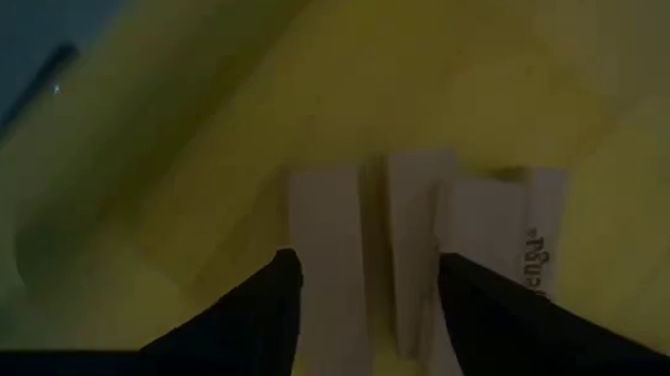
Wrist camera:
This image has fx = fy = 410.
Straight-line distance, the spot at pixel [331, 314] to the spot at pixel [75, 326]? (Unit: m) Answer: about 0.097 m
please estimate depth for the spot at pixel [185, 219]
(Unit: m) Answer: about 0.150 m
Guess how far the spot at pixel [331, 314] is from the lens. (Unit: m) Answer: about 0.138 m
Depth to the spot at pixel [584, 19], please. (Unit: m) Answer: about 0.162 m
